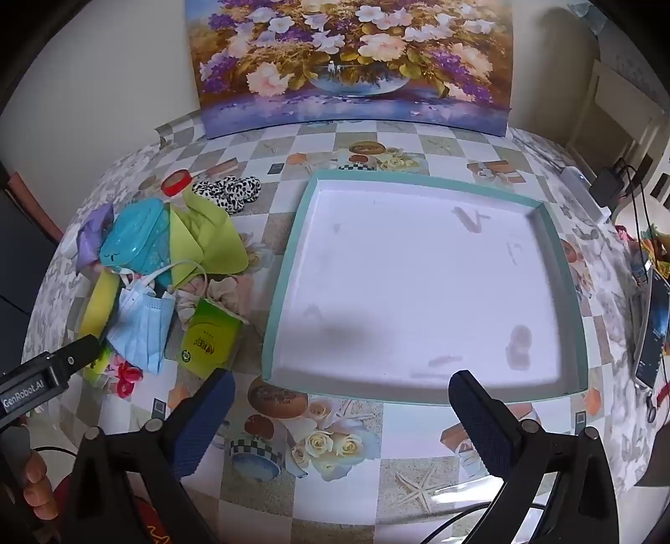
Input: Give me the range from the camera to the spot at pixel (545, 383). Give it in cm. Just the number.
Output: 17.6
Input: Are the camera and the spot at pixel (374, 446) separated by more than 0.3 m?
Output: nope
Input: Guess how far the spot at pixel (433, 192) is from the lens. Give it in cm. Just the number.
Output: 27.2
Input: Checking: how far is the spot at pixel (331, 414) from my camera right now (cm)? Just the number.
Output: 19.1
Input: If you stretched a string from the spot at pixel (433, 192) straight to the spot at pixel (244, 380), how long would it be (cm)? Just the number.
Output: 28.2
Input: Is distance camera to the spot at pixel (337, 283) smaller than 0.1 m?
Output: nope
